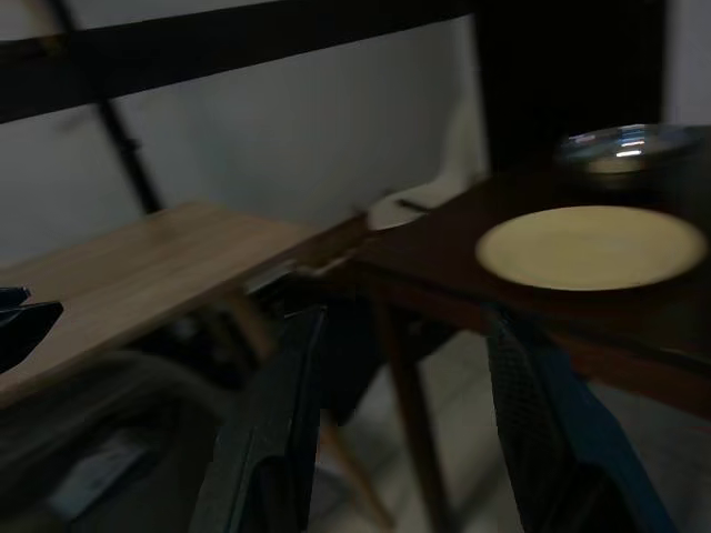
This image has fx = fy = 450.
> What's the camera's distance to point (94, 348) in inches?
20.8 in.
> how far between point (521, 297) and point (148, 488)
(Unit: inches)
29.6 in.
> ok so point (148, 488) and point (521, 297), which one is further away from the camera in this shot
Point (148, 488).
> Which is the far one, point (70, 436) or point (542, 223)?
Point (70, 436).
> Depth estimate for point (142, 406), please. (Unit: inches)
33.8 in.
> Report the depth value at point (282, 414). (Unit: inches)
2.8 in.
